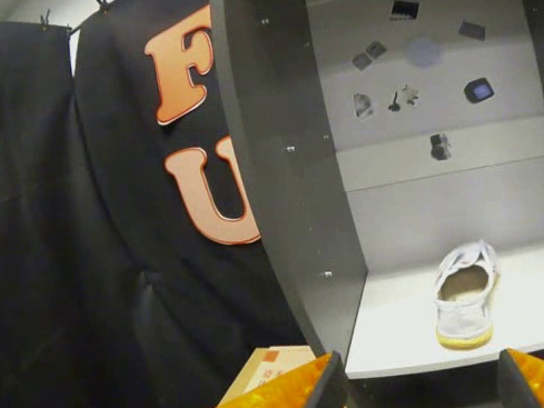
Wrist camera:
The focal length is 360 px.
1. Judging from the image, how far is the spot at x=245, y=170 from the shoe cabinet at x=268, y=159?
3.7 centimeters.
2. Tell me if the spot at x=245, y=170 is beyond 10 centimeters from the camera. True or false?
True.
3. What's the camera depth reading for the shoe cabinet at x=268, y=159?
31.7 centimeters.
